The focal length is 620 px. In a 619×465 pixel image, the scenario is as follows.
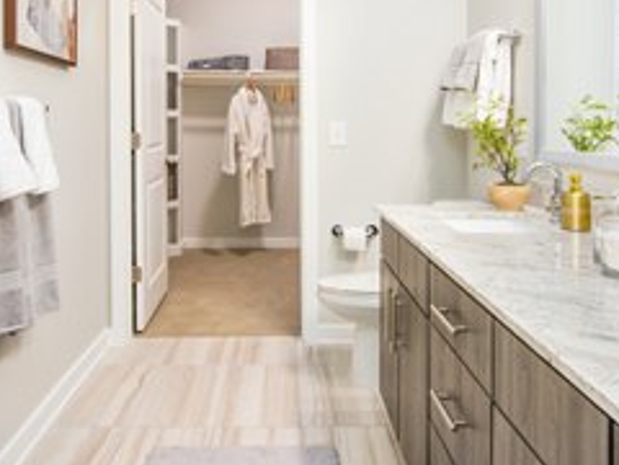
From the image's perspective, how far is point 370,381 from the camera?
2731 mm

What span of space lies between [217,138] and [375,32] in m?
2.71

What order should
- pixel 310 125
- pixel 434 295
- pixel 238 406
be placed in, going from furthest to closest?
pixel 310 125, pixel 238 406, pixel 434 295

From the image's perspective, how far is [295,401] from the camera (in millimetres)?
2612

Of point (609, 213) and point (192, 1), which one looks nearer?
point (609, 213)

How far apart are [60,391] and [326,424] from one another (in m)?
1.03

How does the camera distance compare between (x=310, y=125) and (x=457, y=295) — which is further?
(x=310, y=125)

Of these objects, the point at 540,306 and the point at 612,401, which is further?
the point at 540,306

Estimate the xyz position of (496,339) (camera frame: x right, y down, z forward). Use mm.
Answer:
(329, 182, 1148)

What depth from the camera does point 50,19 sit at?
7.05ft

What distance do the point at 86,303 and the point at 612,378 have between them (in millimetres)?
2429

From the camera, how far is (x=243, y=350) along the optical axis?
317cm

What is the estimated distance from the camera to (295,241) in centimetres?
559

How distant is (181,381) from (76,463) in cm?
68

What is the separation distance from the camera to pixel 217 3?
17.4 feet

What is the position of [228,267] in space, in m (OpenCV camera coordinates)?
(-0.64, 0.24, 4.87)

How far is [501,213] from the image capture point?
2.31 meters

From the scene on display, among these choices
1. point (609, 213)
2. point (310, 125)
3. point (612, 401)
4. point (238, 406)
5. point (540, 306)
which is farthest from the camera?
point (310, 125)

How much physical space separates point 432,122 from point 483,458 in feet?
7.03

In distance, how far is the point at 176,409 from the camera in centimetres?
254

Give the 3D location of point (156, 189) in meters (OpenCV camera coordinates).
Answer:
(-0.89, -0.26, 3.58)

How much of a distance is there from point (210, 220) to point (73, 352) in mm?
2973

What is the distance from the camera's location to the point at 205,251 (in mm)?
5461
